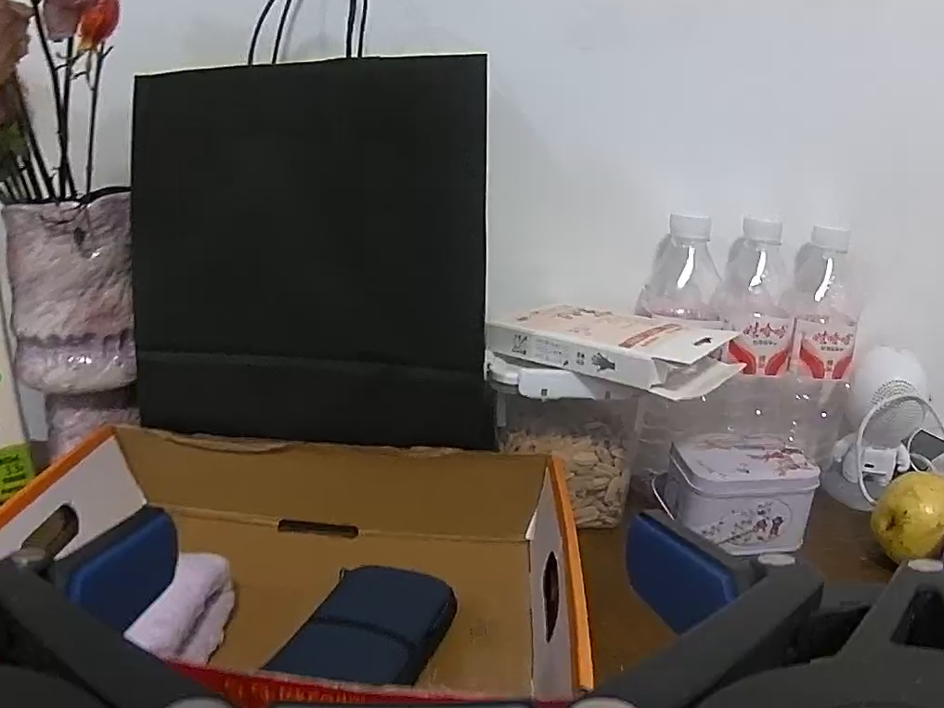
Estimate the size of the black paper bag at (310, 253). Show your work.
Actual size ≈ 25.5 cm
Edge pixels: (307, 62), (314, 440)
Size in the image = √((314 − 307)² + (440 − 62)²) = 378 px
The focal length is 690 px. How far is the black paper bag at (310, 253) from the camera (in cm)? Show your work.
Distance from the camera = focal length × actual size ÷ size in the image = 690 × 25.5 ÷ 378 = 46.5 cm
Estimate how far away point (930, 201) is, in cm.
46.6
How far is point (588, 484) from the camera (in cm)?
47.0
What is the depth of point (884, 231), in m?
0.48
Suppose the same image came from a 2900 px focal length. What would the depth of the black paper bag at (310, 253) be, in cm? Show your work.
Distance from the camera = focal length × actual size ÷ size in the image = 2900 × 25.5 ÷ 378 = 195.6 cm
